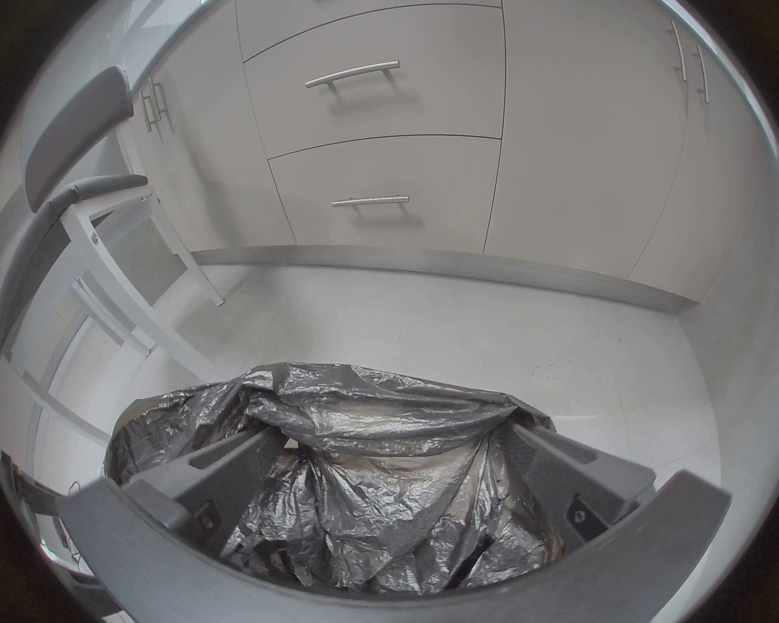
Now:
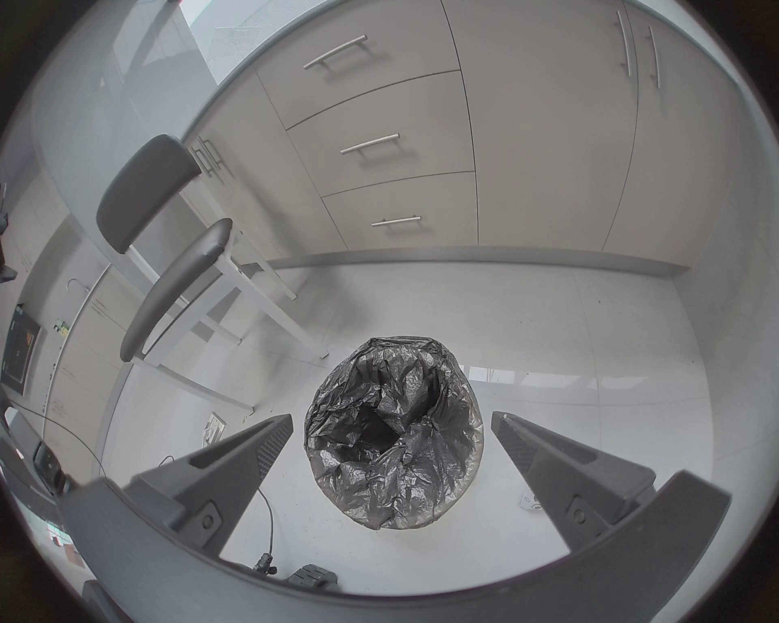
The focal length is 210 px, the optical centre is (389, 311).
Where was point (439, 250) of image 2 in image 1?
[423, 258]
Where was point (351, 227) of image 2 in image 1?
[304, 209]
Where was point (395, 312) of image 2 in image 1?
[353, 340]
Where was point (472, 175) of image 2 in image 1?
[495, 143]
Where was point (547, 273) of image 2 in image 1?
[559, 300]
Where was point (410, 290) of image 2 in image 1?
[378, 309]
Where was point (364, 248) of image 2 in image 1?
[319, 242]
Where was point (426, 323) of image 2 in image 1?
[400, 360]
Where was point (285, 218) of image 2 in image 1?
[220, 191]
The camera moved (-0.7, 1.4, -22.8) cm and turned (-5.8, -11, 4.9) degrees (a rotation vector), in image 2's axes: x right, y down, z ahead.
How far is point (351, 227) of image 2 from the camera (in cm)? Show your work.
Same point in image 1: (304, 209)
Lens distortion: too large to triangulate
Depth ≈ 66.5 cm
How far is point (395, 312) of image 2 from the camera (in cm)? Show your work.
Same point in image 1: (353, 340)
Lens distortion: small
With the camera's turn undone = (353, 340) rotated by (5.8, 11, -4.9) degrees = (395, 319)
Parallax in y = 319 − 312 = 7 px, too small to triangulate
Depth ≈ 67.1 cm
